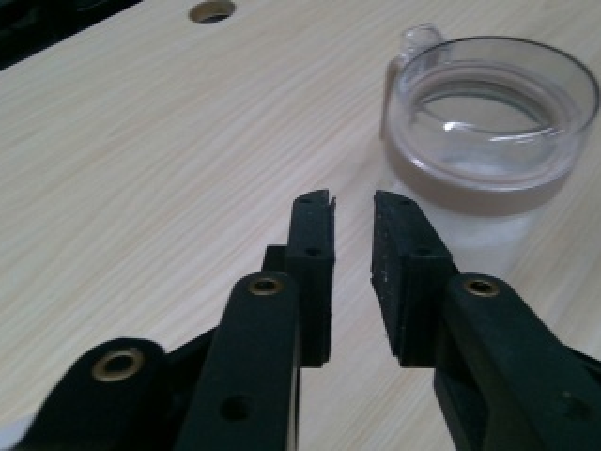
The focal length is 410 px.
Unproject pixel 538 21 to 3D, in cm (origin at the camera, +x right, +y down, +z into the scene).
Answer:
(21.9, -18.8, 36.0)

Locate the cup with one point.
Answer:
[491,121]

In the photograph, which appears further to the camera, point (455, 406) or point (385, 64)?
point (385, 64)

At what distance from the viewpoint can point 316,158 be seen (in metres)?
0.291

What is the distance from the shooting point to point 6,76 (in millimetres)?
397

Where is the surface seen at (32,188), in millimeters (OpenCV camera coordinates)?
(-194, -27, 306)

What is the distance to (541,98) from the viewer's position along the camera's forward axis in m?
0.171

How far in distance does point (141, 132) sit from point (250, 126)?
0.087 meters

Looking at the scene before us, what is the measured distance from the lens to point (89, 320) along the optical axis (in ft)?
0.785

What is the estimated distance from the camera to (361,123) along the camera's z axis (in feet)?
1.006

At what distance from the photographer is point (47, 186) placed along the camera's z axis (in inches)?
12.02

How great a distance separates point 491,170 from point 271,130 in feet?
0.635

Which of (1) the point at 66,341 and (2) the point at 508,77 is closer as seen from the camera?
(2) the point at 508,77

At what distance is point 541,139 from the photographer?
0.156m

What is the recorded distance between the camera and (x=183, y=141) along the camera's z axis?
1.038 feet

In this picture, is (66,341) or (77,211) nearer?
(66,341)

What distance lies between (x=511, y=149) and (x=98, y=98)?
0.338 metres

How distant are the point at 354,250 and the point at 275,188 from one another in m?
0.072
